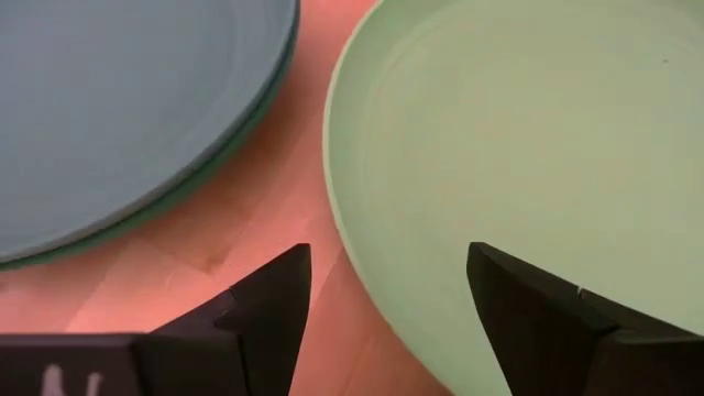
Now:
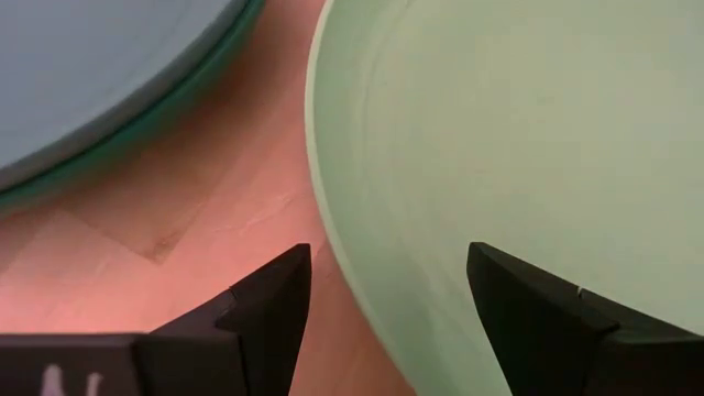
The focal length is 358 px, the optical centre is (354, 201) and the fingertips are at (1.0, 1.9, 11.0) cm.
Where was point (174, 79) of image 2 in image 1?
[229, 136]
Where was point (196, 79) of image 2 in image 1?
[243, 134]
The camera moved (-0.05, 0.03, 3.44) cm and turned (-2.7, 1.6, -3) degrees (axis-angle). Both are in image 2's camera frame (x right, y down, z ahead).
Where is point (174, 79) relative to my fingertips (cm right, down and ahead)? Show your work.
Same point in image 1: (229, 136)
Lens distortion: small
With the camera's turn undone = (229, 136) rotated by (2.7, -1.6, 3) degrees = (220, 111)
Disparity in x = 220 - 174 = 46 px
Pixels from centre = 220 - 354 = -134 px
Depth = (focal length * move right - pixels from centre * move ahead) / disparity = (358 * (-0.05) - (-134) * 3.44) / 46 = (-17.9 - (-460.96)) / 46 = 443.06 / 46 = 9.6 cm
Right of the camera = (x - centre x) * depth / focal length = (174 - 354) * 9.6 / 358 = -4.8 cm
Down from the camera = (y - centre y) * depth / focal length = (79 - 201) * 9.6 / 358 = -3.3 cm
From the fingertips = (right, down, depth) - fingertips = (-4.8, -3.3, 9.6) - (1.0, 1.9, 11.0) = (-5.8, -5.2, -1.4) cm
Is that point where the fingertips would close? no
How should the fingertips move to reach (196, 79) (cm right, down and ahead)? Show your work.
Same point in image 1: (243, 134)
Lens distortion: small
With the camera's turn undone = (243, 134) rotated by (2.7, -1.6, 3) degrees = (235, 110)
Disparity in x = 235 - 196 = 39 px
Pixels from centre = 235 - 354 = -119 px
Depth = (focal length * move right - pixels from centre * move ahead) / disparity = (358 * (-0.05) - (-119) * 3.44) / 39 = (-17.9 - (-409.36)) / 39 = 391.46 / 39 = 10.0 cm
Right of the camera = (x - centre x) * depth / focal length = (196 - 354) * 10.0 / 358 = -4.4 cm
Down from the camera = (y - centre y) * depth / focal length = (79 - 201) * 10.0 / 358 = -3.4 cm
From the fingertips = (right, down, depth) - fingertips = (-4.4, -3.4, 10.0) - (1.0, 1.9, 11.0) = (-5.4, -5.3, -1.0) cm
Is that point where the fingertips would close? no
